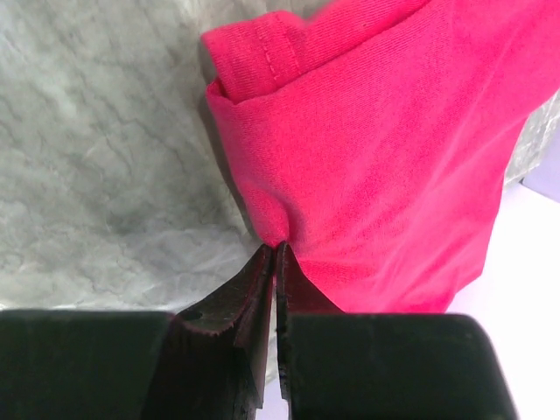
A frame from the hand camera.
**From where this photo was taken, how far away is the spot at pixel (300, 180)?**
Depth: 0.122m.

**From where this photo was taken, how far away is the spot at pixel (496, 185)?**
Depth: 0.241m.

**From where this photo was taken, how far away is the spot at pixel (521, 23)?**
Depth: 0.144m.

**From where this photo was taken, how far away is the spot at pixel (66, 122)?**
Depth: 0.087m.

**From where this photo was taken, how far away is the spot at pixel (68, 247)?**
Depth: 0.107m.

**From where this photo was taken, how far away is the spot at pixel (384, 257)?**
Depth: 0.188m.

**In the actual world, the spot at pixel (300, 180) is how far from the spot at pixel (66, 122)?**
I get 0.071m.

